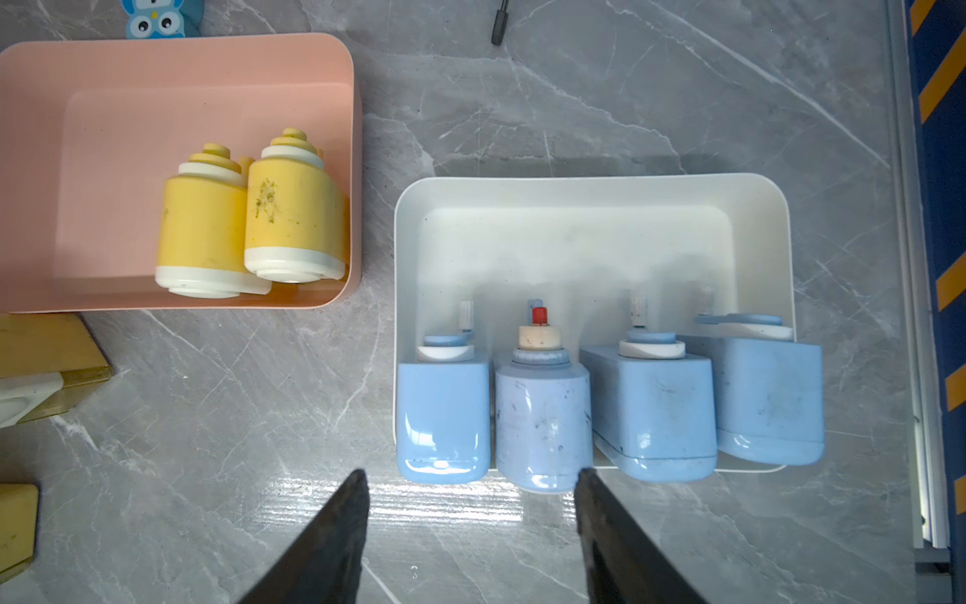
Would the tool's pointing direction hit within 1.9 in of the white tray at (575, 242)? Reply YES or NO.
NO.

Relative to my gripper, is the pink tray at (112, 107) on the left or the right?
Left.

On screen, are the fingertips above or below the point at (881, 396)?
Below.

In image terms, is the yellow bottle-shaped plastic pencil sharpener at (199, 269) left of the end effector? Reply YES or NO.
YES.

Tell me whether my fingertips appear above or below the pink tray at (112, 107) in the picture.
Below.

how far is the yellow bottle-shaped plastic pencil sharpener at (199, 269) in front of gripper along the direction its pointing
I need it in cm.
Approximately 11.2 cm.

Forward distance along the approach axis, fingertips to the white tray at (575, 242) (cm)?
Approximately 19.8 cm.

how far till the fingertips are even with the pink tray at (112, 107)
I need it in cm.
Approximately 25.5 cm.

